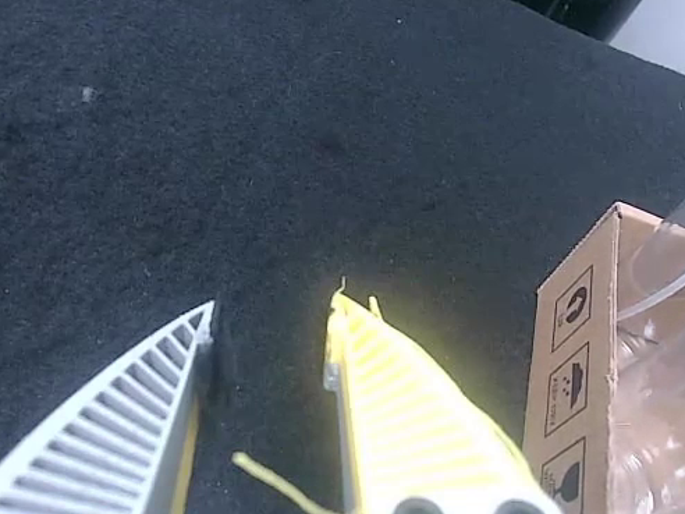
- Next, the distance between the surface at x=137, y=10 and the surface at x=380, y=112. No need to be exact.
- Approx. 13 cm.
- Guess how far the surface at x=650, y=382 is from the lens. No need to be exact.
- Approx. 24 cm.
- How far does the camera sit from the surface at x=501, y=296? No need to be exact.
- Approx. 25 cm.
